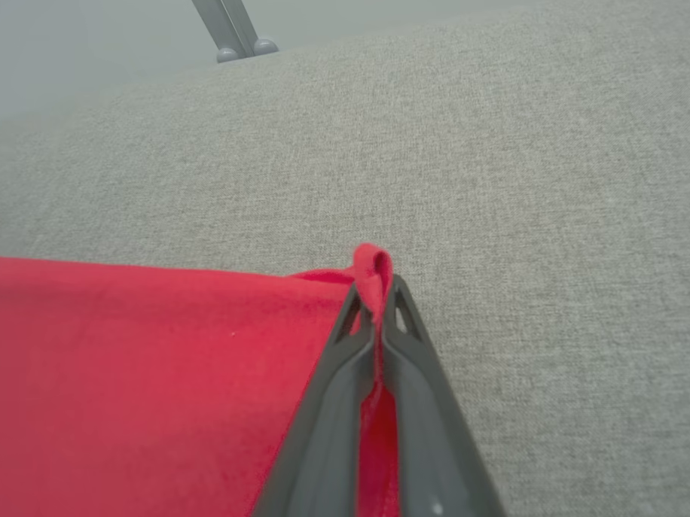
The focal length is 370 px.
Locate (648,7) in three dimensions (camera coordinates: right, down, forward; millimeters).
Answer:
(200, -167, 226)

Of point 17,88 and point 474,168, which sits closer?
point 474,168

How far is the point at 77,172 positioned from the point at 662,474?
33.9 cm

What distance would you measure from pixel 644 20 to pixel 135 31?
2.290 feet

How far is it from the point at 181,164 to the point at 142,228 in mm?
49

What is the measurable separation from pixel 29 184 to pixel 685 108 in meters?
0.403

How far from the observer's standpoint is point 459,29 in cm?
25.5

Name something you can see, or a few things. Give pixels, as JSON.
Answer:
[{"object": "red hem", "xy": [372, 262]}]

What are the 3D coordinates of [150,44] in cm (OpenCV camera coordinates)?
(-32.6, -36.1, 62.6)

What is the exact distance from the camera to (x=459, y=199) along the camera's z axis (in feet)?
0.553

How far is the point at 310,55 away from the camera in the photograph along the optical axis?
0.285 m

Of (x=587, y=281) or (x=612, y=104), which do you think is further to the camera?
(x=612, y=104)

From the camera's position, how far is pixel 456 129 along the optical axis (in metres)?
0.194

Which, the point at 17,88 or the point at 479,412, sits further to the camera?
the point at 17,88

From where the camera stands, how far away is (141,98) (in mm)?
308

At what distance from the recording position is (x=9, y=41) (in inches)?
24.62

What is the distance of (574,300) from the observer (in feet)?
0.432

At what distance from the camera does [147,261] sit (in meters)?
0.192
